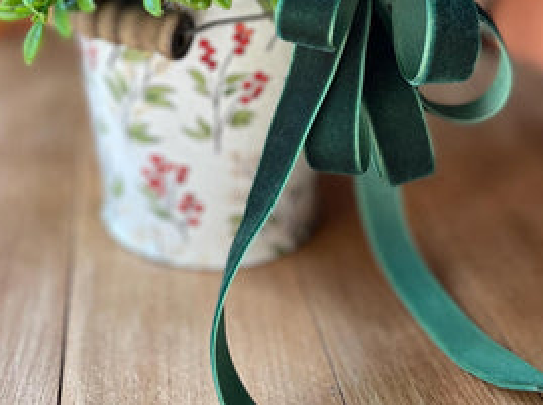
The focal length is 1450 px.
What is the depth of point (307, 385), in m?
0.538
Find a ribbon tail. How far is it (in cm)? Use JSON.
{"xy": [223, 363], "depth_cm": 51.2}
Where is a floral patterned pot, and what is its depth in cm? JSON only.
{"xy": [194, 140], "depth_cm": 59.9}
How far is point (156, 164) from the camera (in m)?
0.610
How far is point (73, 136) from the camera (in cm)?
75.6
